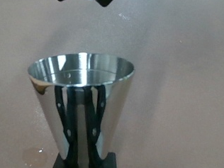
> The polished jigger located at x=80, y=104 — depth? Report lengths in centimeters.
About 10 cm
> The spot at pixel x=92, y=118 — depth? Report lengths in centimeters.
About 11 cm
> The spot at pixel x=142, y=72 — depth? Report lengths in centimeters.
About 35 cm
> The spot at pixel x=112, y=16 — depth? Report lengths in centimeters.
About 42 cm
